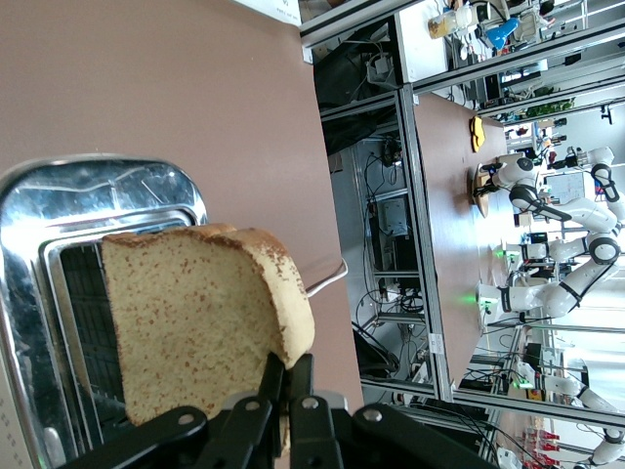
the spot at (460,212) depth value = 168.4 centimetres
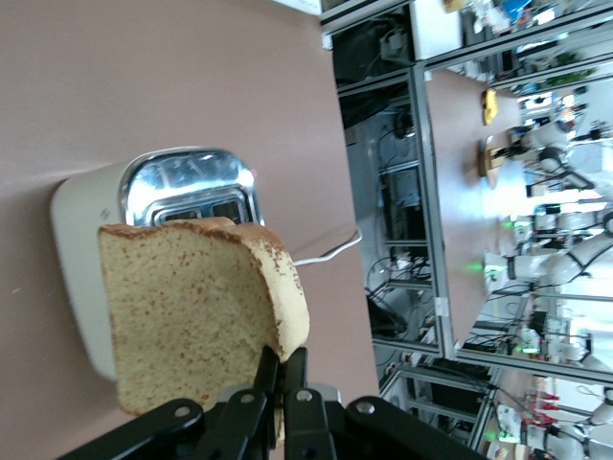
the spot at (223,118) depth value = 59.3 centimetres
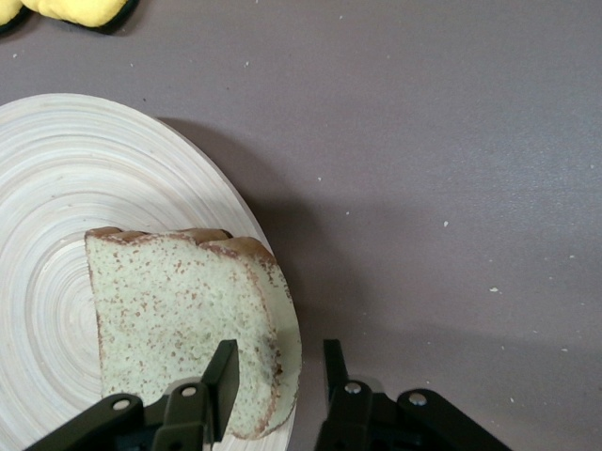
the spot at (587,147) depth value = 18.0 centimetres
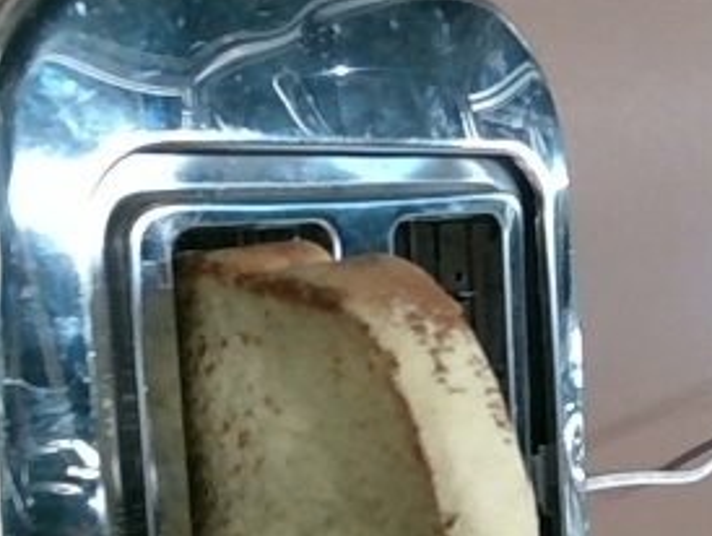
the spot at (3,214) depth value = 15.8 centimetres
